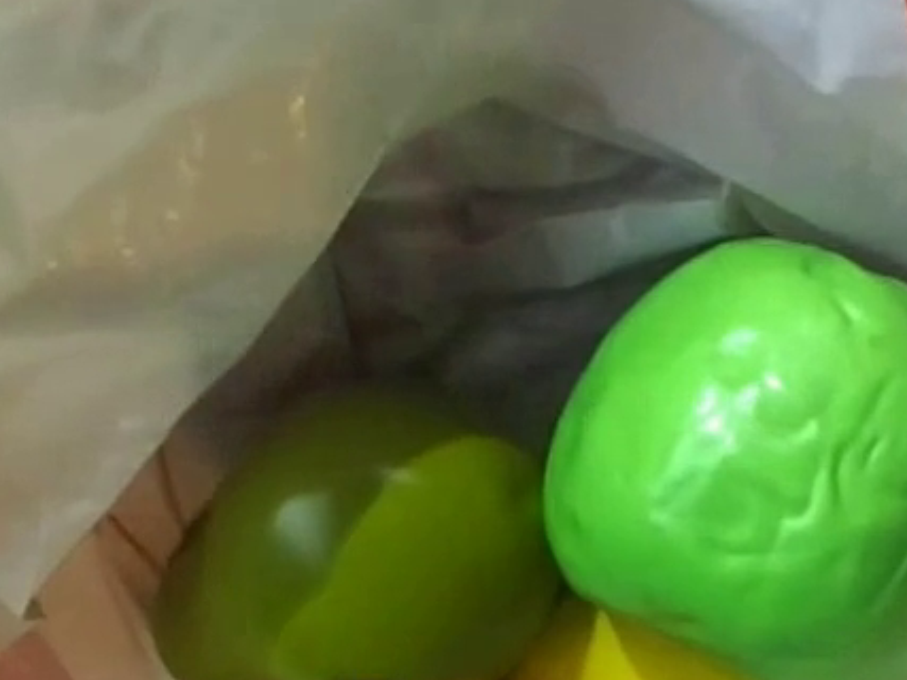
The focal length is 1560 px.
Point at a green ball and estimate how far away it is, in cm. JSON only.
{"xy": [786, 466], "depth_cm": 23.0}
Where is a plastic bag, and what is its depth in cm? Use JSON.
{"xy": [41, 105], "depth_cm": 21.5}
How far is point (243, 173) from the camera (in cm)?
24.0
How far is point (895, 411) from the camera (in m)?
0.227
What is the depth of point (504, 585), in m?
0.286
